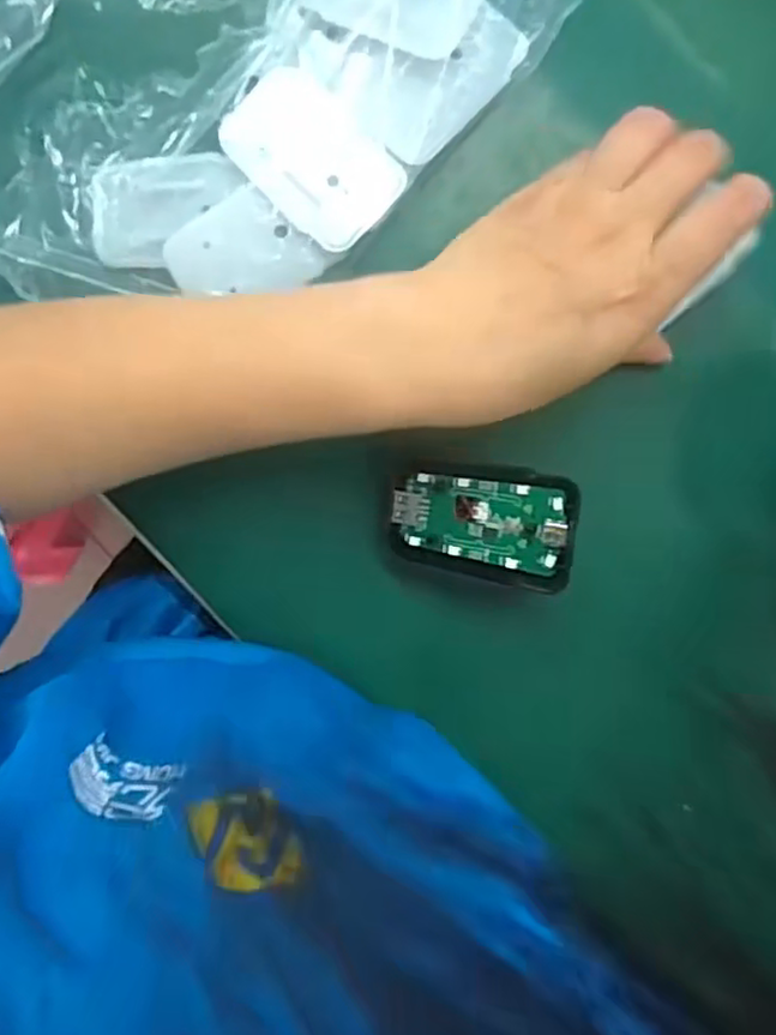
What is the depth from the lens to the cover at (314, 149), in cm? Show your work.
Edge pixels: (247, 94), (375, 225)
Actual size parallel to the image plane ≈ 7.3 cm
Size in pixels = sqrt((375 - 247)^2 + (225 - 94)^2) = 183 px
Focal length ≈ 770 px
Distance = focal length * actual size / size in pixels = 770 * 7.3 / 183 = 30.7 cm
